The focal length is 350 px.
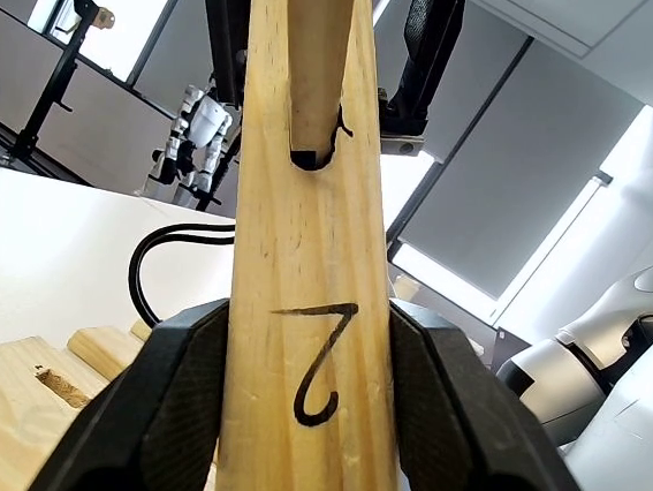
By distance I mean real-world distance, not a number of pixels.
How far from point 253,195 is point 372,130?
39 millimetres

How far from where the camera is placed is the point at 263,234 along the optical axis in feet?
0.30

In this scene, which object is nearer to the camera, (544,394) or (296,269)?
(296,269)

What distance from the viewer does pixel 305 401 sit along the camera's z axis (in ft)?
0.25

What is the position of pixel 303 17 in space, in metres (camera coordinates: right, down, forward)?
(-0.005, -0.045, 0.075)

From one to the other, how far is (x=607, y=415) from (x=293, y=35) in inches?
8.51

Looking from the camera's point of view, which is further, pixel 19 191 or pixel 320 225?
pixel 19 191

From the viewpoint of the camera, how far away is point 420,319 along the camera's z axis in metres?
0.08

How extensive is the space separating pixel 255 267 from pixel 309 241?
0.050 feet

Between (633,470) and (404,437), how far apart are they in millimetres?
132

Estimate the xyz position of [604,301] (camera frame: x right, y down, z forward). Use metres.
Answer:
(0.205, 0.042, 0.261)

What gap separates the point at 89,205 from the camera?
24.70 inches

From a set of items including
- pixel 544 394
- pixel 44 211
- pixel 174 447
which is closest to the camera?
pixel 174 447

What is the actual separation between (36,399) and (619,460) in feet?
1.05

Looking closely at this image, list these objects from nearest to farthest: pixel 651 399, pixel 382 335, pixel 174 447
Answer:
pixel 174 447 < pixel 382 335 < pixel 651 399

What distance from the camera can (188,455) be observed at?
63 mm

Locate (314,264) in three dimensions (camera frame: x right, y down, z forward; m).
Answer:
(-0.003, 0.005, 0.088)

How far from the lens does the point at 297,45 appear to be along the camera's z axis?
0.08 meters

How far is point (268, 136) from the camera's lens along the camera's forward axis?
0.10 metres

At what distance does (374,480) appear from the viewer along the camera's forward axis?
0.07m

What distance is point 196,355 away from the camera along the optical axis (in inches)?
2.74

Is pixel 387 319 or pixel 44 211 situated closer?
pixel 387 319
